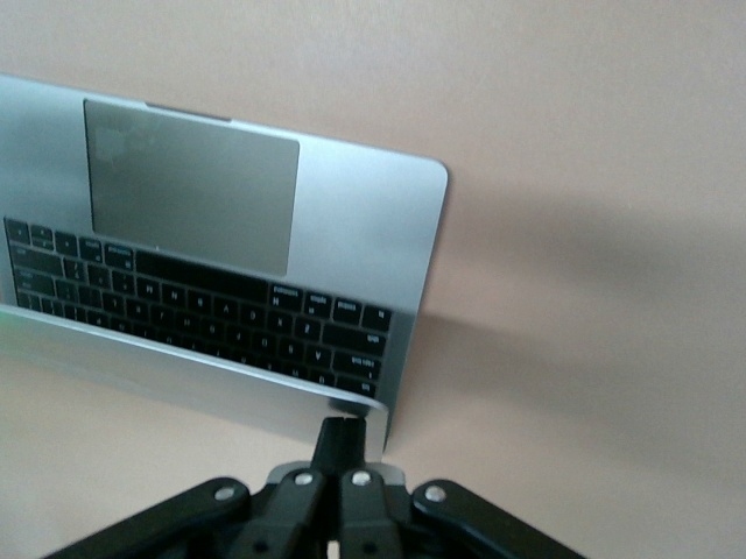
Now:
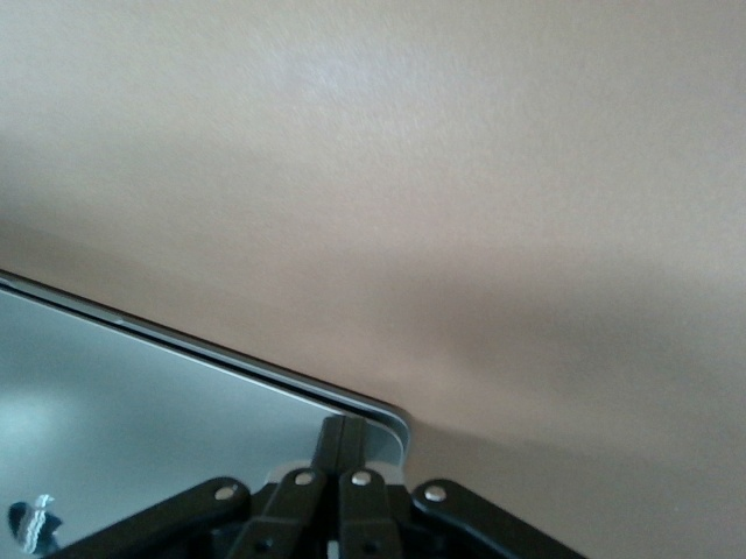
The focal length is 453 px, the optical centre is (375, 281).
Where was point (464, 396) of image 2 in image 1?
[482, 145]
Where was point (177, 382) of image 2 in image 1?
[276, 164]
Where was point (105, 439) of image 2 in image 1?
[225, 219]
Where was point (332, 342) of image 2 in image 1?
[386, 119]
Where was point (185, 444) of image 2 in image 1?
[285, 211]
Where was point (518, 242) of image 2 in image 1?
[514, 20]
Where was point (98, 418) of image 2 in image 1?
[219, 203]
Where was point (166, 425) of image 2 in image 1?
[270, 199]
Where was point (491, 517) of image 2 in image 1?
on the gripper
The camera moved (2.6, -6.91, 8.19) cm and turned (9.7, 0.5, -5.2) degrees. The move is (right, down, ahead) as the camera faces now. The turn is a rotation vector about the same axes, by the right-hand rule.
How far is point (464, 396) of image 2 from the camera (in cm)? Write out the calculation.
Same point in image 1: (482, 145)
Lens distortion: small
Without the rotation = (482, 145) rotated by (-9.7, -0.5, 5.2) degrees = (482, 235)
Disparity in y = 235 − 396 = -161 px
Pixels from centre = 235 − 281 = -46 px
Depth = (focal length × move down − pixels from centre × move ahead) / disparity = (453 × (-6.91) − (-46) × 8.19) / (-161) = (-3130.23 − (-376.74)) / (-161) = -2753.49 / (-161) = 17.1 cm
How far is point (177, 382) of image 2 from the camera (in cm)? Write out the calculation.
Same point in image 1: (276, 164)
Lens distortion: small
Without the rotation = (276, 164) rotated by (-9.7, -0.5, 5.2) degrees = (282, 235)
Disparity in y = 235 − 382 = -147 px
Pixels from centre = 235 − 281 = -46 px
Depth = (focal length × move down − pixels from centre × move ahead) / disparity = (453 × (-6.91) − (-46) × 8.19) / (-147) = (-3130.23 − (-376.74)) / (-147) = -2753.49 / (-147) = 18.7 cm
